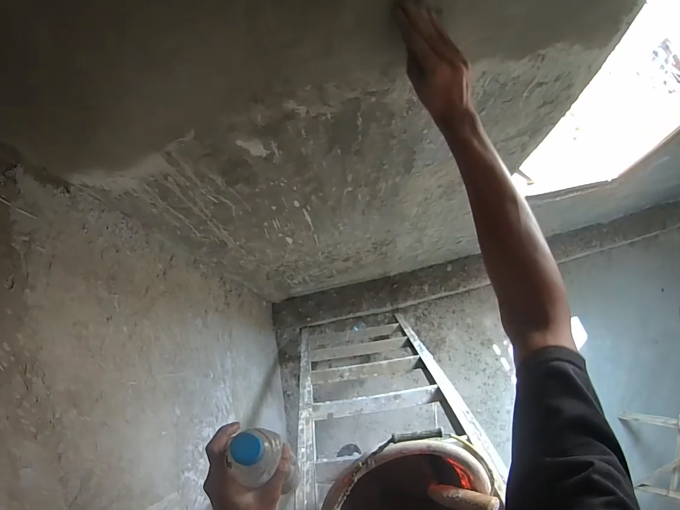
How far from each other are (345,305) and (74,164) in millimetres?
1818

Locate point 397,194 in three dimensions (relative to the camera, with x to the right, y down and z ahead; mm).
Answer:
(153, -157, 975)

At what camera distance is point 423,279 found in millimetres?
2280

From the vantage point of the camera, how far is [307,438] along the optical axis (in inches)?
30.97

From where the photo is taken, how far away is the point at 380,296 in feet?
7.197

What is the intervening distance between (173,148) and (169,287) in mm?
434

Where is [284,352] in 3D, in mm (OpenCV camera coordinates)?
(-313, 559, 2093)

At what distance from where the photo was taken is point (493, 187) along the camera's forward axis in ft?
1.263

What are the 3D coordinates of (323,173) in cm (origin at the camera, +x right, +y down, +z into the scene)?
(-3.2, -16.7, 76.6)

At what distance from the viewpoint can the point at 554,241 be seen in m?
2.268

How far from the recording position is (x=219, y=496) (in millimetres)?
315

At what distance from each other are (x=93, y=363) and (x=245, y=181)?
43.8 cm

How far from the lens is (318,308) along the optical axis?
7.177 ft

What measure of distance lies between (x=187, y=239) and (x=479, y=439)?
84.0 cm

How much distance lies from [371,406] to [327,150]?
27.47 inches

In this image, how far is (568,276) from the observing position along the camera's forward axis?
2.521 meters

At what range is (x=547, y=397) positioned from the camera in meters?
0.245

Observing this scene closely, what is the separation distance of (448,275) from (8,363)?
2220 millimetres
